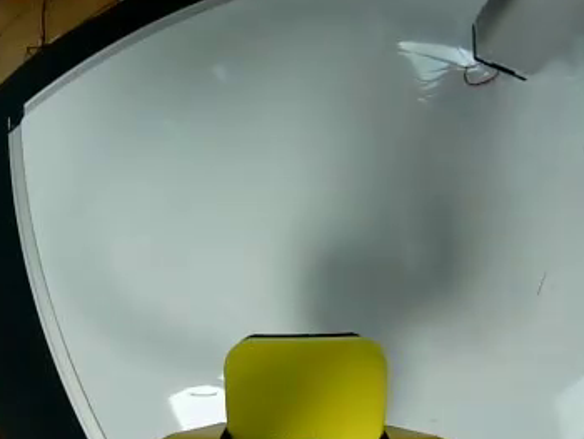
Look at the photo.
### Which one's further back, the surface at x=549, y=301 or the surface at x=279, y=406?
the surface at x=549, y=301

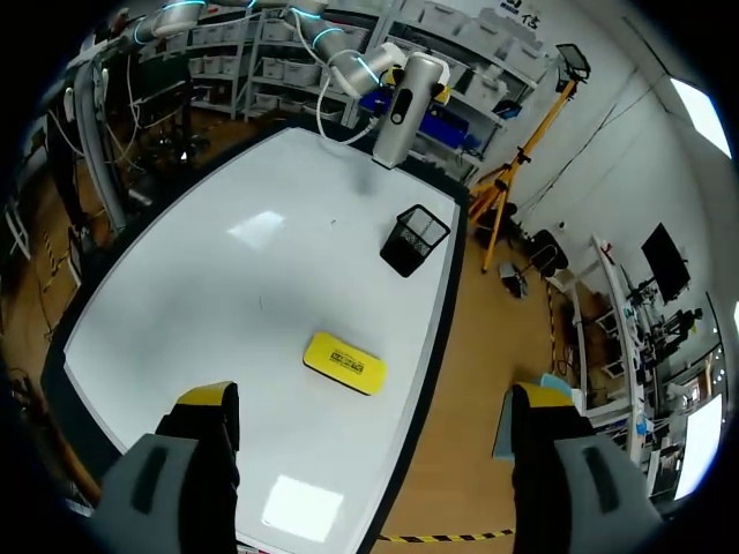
### Which one's further back, the surface at x=427, y=234 or the surface at x=519, y=212?
the surface at x=519, y=212

